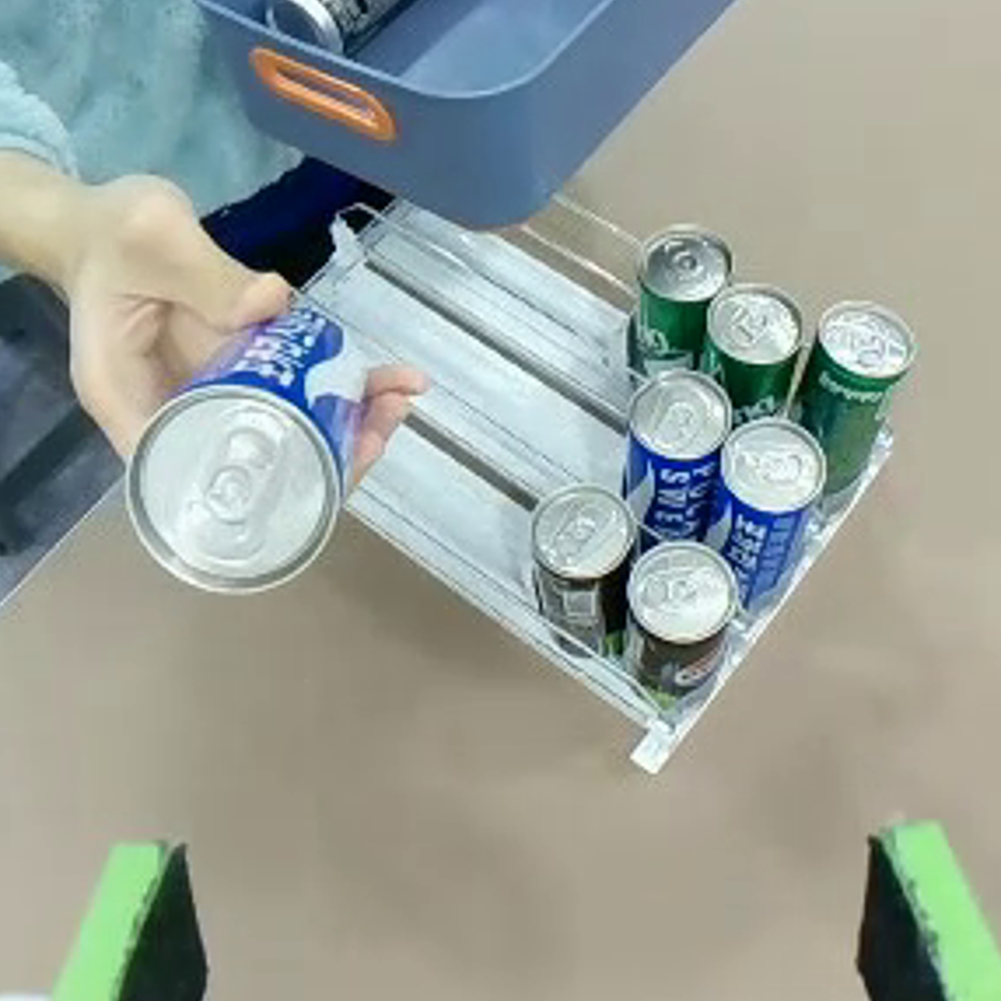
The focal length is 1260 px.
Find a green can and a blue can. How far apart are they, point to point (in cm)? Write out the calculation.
Green can: pixel (866, 351), depth ~ 62.5 cm
Blue can: pixel (775, 463), depth ~ 60.1 cm
Gap in the image plane ~ 7.8 cm
Depth gap = 62.5 - 60.1 = 2.4 cm
Straight-line distance = sqrt(gap in the image plane**2 + depth gap**2) = sqrt(7.8**2 + 2.4**2) = 8.2 cm
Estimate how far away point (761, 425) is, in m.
0.610
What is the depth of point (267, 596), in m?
0.735
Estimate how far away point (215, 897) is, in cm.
65.1
